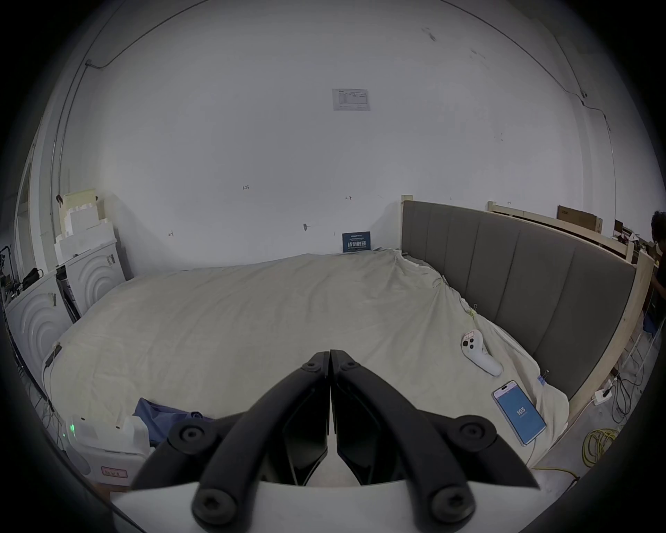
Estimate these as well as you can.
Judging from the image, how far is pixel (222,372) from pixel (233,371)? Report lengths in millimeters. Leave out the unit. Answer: 31
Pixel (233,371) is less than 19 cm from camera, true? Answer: No.
